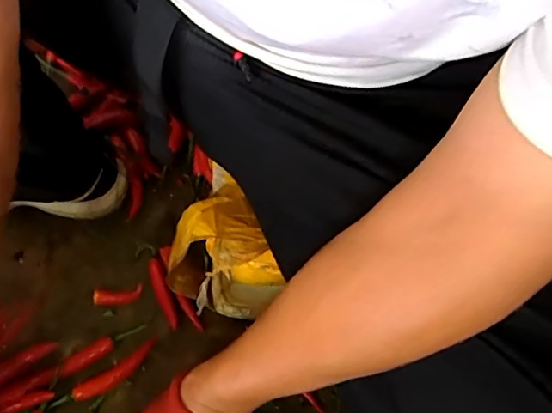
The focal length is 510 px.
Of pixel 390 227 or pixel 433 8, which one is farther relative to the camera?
pixel 390 227

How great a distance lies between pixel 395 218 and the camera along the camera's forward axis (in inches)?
11.98

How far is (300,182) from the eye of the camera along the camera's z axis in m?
0.41

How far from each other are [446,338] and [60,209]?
450 millimetres

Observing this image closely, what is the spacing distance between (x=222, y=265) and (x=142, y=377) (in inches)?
6.37

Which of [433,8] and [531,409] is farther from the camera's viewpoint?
[531,409]

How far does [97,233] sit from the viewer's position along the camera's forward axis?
595 mm

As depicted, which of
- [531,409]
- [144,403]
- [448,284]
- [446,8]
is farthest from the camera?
[144,403]

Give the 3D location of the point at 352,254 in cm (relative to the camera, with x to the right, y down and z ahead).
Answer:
(4.2, 3.1, 32.0)

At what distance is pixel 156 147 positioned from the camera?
0.66 meters

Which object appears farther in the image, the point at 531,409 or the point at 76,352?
the point at 76,352

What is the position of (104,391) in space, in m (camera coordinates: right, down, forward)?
(-0.181, 0.196, 0.496)

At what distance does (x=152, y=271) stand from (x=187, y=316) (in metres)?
0.07

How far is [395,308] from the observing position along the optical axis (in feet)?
0.99

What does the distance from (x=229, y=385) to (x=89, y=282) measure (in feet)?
0.85

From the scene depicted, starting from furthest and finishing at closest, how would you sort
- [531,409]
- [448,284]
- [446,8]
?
[531,409], [448,284], [446,8]

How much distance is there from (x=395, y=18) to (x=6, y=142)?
246mm

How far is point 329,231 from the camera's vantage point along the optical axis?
40.4cm

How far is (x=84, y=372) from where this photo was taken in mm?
507

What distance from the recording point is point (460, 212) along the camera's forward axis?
0.28 m

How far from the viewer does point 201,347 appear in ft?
1.81

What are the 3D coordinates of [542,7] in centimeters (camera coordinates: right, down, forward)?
(9.5, -7.1, 23.6)

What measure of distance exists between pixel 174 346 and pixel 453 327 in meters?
0.33
